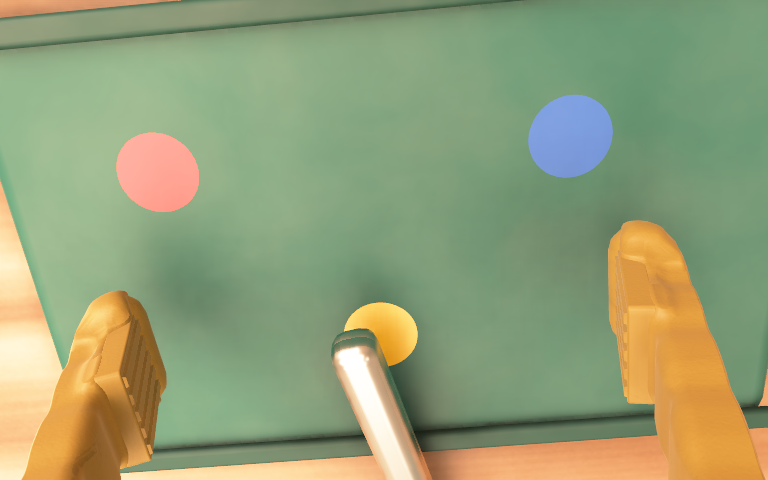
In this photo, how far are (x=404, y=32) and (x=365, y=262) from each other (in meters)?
0.07

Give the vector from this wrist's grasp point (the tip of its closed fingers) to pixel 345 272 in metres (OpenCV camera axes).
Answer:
(-0.010, -0.009, 0.020)

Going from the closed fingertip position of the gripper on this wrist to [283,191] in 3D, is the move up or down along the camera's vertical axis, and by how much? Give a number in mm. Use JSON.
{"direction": "up", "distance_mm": 33}

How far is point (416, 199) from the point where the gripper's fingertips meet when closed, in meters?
0.04

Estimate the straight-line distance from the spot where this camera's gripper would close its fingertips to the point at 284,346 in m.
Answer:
0.05

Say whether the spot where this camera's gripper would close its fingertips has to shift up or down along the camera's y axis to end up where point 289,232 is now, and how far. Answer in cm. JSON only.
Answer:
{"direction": "up", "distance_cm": 2.1}

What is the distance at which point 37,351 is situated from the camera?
22.2 cm

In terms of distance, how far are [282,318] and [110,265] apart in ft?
0.18

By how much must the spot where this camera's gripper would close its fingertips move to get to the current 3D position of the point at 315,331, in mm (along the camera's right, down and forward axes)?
(-21, 11, 27)

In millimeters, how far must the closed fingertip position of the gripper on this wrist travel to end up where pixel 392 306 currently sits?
24

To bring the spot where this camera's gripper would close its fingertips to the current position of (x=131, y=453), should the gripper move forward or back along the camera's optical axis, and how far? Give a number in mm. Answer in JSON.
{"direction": "back", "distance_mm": 30}

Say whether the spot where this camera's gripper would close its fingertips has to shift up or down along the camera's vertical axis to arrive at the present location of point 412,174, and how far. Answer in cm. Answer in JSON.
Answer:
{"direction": "up", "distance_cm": 3.8}

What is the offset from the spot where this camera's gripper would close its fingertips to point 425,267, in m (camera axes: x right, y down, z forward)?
(0.015, -0.010, 0.019)

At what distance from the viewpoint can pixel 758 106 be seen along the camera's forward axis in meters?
0.18

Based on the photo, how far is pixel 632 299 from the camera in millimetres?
135

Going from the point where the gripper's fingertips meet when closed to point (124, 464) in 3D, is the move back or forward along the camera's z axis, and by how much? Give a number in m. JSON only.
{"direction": "back", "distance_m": 0.030}

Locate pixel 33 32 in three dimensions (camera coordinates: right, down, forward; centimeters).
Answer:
(-9.2, -5.5, 16.5)

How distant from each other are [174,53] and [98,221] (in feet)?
0.19

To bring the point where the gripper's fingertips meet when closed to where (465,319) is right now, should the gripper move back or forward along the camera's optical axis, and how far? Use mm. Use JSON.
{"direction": "forward", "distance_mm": 26}

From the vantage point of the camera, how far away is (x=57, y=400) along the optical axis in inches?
5.33
